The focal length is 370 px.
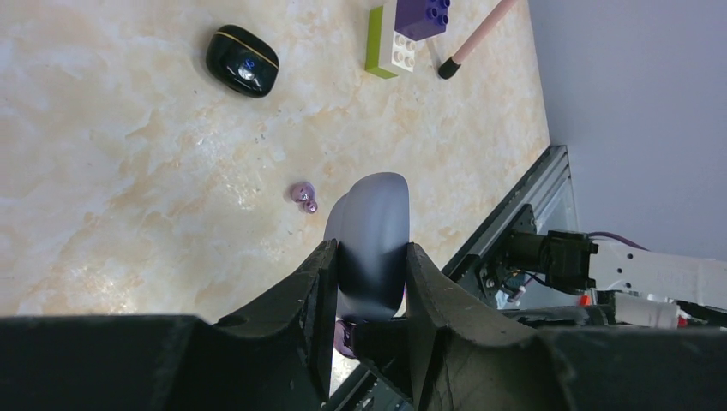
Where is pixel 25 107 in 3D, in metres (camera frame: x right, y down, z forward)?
(-0.197, -0.056, 0.210)

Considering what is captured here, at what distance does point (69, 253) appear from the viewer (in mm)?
228

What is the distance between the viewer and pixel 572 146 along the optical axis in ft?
2.55

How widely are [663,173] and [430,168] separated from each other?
526 mm

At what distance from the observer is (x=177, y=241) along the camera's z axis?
271mm

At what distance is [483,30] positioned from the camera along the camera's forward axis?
1.367 ft

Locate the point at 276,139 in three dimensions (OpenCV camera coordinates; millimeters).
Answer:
(-81, -58, 322)

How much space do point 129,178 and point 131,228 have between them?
3.4 cm

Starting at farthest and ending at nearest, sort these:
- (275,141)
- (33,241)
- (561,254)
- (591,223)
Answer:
(591,223)
(561,254)
(275,141)
(33,241)

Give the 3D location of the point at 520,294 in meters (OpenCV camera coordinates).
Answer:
(0.272, 0.161, 0.664)

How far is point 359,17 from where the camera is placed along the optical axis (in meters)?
0.38

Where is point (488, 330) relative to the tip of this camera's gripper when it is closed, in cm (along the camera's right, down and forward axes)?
(2.3, 0.5, -7.8)

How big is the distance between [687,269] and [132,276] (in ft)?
1.78

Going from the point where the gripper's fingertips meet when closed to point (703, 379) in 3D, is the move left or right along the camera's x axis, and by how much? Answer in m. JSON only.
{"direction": "right", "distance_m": 0.028}

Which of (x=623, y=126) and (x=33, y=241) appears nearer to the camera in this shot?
(x=33, y=241)

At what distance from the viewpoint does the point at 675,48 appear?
0.58m

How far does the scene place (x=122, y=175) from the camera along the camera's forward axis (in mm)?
244

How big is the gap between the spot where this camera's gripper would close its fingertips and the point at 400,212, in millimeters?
22

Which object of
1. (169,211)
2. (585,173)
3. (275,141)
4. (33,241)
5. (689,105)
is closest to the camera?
(33,241)

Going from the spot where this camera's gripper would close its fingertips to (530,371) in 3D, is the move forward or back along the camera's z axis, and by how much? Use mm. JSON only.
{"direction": "back", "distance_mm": 115}

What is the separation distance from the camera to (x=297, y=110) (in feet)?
1.09

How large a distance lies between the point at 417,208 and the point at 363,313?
329 mm

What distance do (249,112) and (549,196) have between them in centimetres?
63.6

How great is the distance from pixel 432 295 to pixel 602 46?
0.74m

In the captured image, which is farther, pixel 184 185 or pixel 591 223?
pixel 591 223

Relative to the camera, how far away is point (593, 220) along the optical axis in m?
0.84

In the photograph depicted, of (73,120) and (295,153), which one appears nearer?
(73,120)
